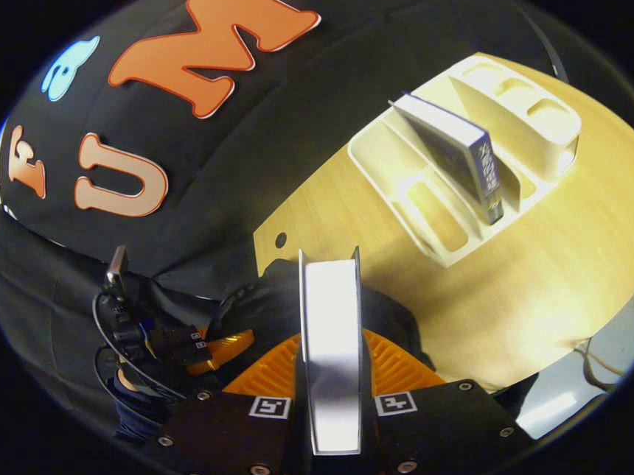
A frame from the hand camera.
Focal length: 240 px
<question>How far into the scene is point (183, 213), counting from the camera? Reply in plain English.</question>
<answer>Somewhere near 648 millimeters.</answer>
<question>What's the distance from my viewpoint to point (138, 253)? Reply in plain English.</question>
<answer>About 700 millimeters from the camera.</answer>
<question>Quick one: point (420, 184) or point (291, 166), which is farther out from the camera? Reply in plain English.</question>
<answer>It would be point (291, 166).</answer>
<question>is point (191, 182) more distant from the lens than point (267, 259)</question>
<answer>No</answer>
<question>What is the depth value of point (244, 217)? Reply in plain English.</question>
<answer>Depth: 794 millimeters.</answer>
